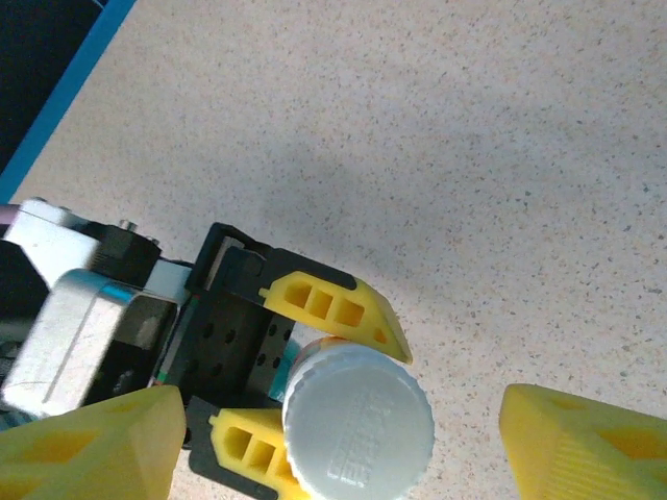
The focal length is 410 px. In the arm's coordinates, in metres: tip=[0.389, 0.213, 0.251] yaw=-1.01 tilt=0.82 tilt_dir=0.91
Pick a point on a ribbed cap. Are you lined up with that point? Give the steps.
Ribbed cap: at (357, 419)
Where the gripper would land if lowered vertically: (362, 401)
Gap right in the image ≈ -0.001 m
Gap up in the image ≈ -0.004 m
Image right, in the arm's axes = (cos(yaw), sin(yaw)) = (cos(-1.01), sin(-1.01)) = (0.532, -0.847)
Image up, in the arm's axes = (-sin(yaw), cos(yaw)) = (0.847, 0.532)
Move = gap right · image right + gap up · image up = -0.001 · (0.532, -0.847) + (-0.004) · (0.847, 0.532) = (-0.004, -0.001) m
Goal = tip + move = (0.389, 0.213) + (-0.004, -0.001) = (0.385, 0.212) m
Distance to move = √((-0.004)² + (-0.001)²) = 0.004 m
Lined up (within 0.02 m)? 0.004 < 0.02, so yes
